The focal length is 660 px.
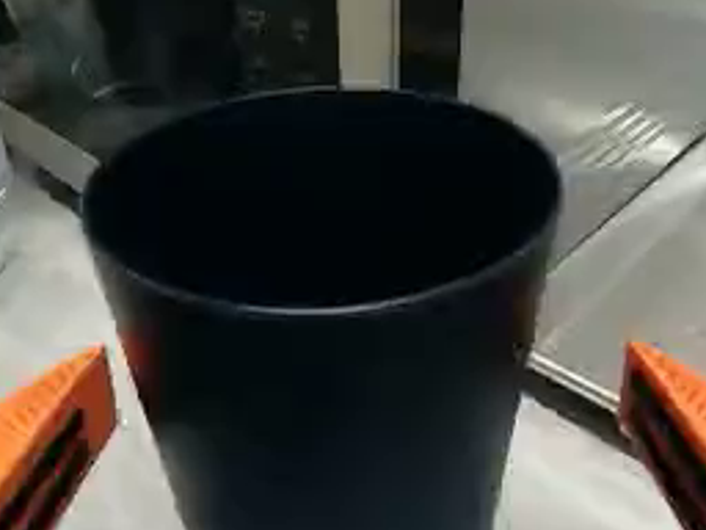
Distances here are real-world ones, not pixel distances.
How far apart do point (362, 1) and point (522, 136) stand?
0.227 feet

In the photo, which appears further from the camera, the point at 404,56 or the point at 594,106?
the point at 594,106

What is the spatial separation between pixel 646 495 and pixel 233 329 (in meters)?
0.22

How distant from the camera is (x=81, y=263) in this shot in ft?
1.28

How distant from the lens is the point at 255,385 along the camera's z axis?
0.10 meters

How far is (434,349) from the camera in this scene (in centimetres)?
10.1

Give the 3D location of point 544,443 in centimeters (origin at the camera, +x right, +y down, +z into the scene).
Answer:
(7.9, 7.3, 27.7)

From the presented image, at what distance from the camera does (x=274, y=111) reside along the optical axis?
15.8cm

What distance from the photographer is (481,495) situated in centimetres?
13.8

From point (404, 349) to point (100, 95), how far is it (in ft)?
0.93

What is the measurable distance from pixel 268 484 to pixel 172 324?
35mm

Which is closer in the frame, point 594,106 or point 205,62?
point 205,62

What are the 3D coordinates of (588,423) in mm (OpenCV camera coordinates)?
(99, 67, 283)

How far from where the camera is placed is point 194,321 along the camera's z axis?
0.318 feet

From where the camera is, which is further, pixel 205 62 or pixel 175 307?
pixel 205 62

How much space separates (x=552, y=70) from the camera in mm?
243

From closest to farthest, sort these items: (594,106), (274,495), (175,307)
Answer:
(175,307)
(274,495)
(594,106)

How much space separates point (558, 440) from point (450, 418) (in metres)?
0.18

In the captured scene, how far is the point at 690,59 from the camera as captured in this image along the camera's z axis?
369mm

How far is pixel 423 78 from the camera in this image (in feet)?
0.62

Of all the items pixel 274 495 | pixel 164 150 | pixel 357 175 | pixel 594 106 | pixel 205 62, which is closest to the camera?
pixel 274 495

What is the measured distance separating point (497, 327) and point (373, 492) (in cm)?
3.7

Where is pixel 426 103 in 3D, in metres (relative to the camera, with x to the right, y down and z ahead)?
(0.017, -0.038, 0.154)
